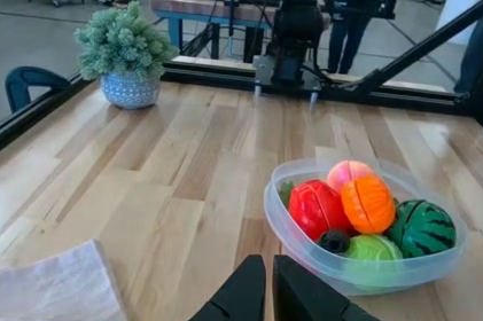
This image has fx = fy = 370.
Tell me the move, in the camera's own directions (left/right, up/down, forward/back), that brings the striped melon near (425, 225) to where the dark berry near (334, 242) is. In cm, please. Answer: left 7.6 centimetres, then down 1.5 centimetres, then forward 0.4 centimetres
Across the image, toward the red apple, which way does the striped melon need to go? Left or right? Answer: left
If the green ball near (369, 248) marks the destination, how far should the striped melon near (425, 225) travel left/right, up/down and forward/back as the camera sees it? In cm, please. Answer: left 5.0 centimetres, then down 1.9 centimetres, then back 0.8 centimetres
